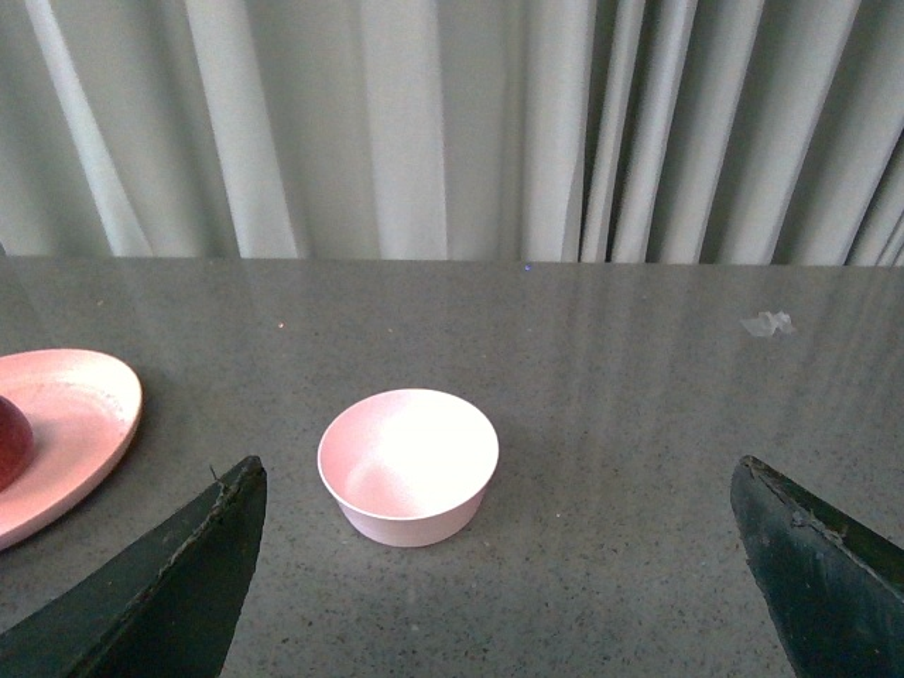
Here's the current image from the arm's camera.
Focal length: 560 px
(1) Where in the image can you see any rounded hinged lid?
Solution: I can't tell, because I don't see any rounded hinged lid.
